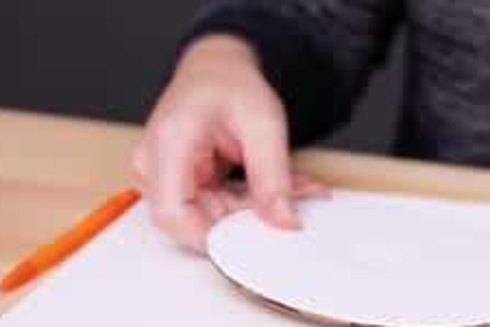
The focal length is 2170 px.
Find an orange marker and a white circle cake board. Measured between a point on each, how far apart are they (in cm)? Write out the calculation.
Orange marker: at (68, 240), depth ≈ 102.3 cm
White circle cake board: at (375, 269), depth ≈ 97.1 cm
Difference in the image plane ≈ 14.7 cm
Depth difference = 102.3 - 97.1 = 5.2 cm
Distance = sqrt(difference in the image plane^2 + depth difference^2) = sqrt(14.7^2 + 5.2^2) = 15.6 cm
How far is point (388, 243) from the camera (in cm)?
100.1
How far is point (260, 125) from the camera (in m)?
1.050
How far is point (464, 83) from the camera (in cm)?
132.7
